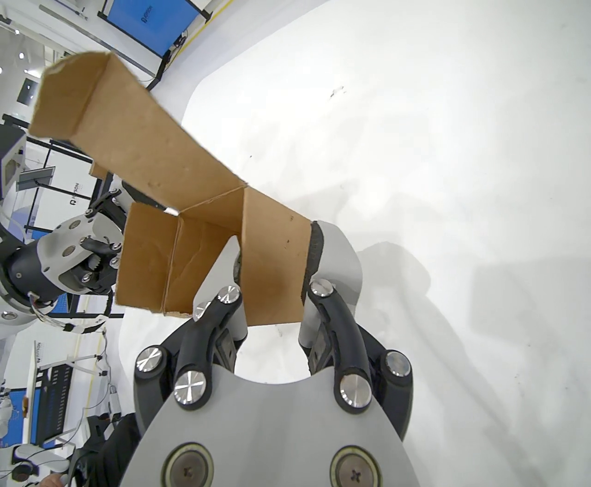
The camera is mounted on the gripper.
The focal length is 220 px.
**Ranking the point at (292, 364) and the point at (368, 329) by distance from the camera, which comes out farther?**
The point at (292, 364)

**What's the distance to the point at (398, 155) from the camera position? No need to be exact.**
148 millimetres

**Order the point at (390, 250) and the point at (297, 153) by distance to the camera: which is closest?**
The point at (390, 250)

